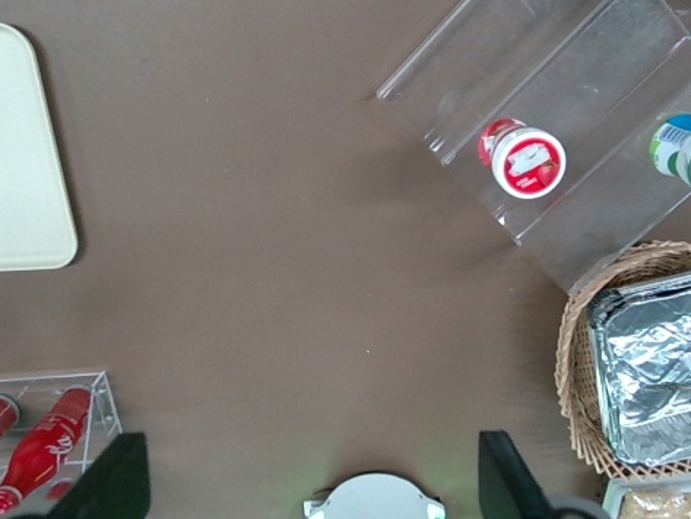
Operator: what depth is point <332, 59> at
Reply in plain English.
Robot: 57.9 centimetres.
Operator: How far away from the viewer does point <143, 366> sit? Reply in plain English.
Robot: It's 71.4 centimetres away.
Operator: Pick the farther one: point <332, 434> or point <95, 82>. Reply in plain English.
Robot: The farther one is point <332, 434>.
